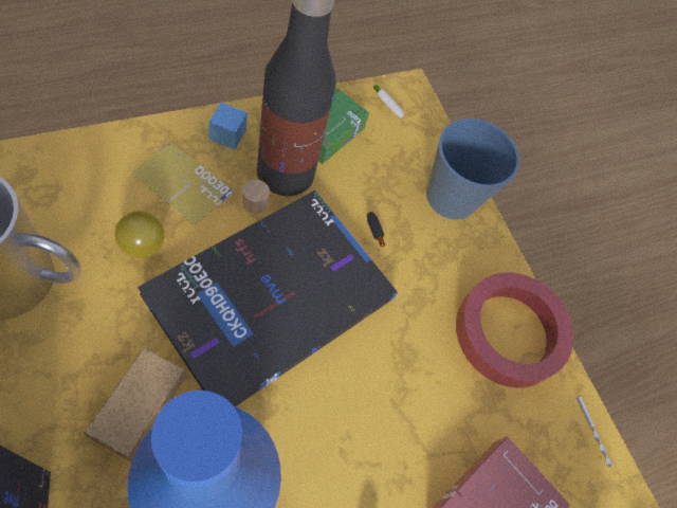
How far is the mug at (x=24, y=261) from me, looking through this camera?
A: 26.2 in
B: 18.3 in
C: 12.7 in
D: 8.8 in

B

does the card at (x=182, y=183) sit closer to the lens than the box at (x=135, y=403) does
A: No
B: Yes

A

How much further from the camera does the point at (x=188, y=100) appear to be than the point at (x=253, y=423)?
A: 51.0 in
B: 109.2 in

A

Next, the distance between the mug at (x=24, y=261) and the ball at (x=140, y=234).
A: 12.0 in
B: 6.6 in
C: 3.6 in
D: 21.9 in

C

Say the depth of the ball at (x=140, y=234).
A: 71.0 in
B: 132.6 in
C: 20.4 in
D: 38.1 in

C

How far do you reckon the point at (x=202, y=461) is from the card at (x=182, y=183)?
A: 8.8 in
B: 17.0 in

B

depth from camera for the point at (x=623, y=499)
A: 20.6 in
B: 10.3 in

A

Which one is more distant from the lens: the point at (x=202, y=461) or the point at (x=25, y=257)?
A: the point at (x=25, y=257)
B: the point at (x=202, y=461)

A

